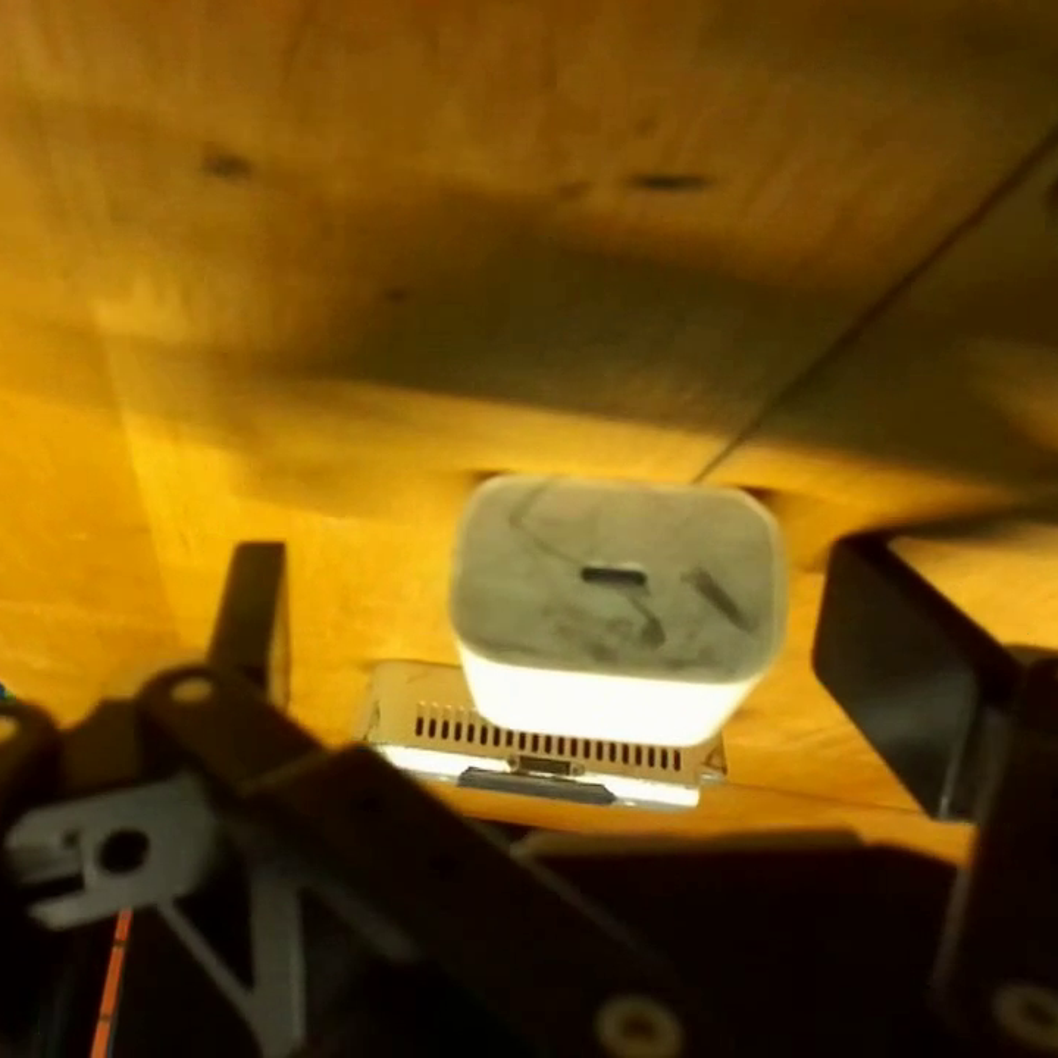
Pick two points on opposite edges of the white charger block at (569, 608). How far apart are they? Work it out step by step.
Actual span ~ 4.3 cm
Opposite edges: (450, 600), (782, 623)
Apparent span = sqrt((782 - 450)**2 + (623 - 600)**2) = 333 px
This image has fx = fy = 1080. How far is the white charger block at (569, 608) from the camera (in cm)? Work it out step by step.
Distance = focal length * actual span / apparent span = 1080 * 4.3 / 333 = 13.9 cm
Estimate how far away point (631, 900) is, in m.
0.075
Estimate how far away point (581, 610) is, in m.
0.142
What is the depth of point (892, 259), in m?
0.092
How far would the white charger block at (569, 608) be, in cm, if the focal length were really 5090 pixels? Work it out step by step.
Distance = focal length * actual span / apparent span = 5090 * 4.3 / 333 = 65.7 cm
